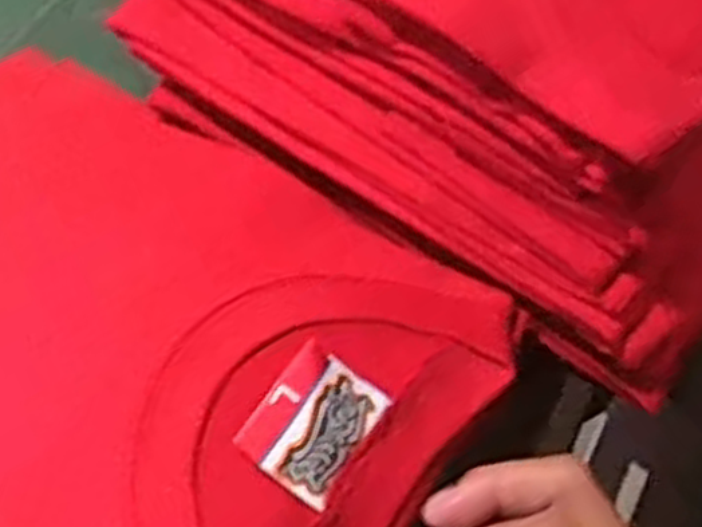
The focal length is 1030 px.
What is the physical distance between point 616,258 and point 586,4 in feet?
0.325

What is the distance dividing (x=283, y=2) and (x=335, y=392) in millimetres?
167

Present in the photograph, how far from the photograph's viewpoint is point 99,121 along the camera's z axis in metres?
0.490

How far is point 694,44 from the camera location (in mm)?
339

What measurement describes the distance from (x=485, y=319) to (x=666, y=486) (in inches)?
51.72

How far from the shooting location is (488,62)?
0.362m

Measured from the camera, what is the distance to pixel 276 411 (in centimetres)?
37.2

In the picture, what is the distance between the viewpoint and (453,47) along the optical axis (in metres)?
0.372

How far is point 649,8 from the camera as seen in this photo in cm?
34.7

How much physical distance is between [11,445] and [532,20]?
27.0 cm

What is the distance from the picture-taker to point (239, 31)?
0.455 metres

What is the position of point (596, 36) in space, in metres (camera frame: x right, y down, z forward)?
(0.083, -0.077, 0.344)

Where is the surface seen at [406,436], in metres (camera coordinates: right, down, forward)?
(0.021, 0.063, 0.385)

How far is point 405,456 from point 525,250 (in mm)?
97

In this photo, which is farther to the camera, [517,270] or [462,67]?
[517,270]

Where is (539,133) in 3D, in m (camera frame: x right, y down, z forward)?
(0.069, -0.048, 0.374)

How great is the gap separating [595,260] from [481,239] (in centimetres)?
4.8

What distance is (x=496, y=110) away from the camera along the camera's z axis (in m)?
0.383

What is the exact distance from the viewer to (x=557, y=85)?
13.69 inches
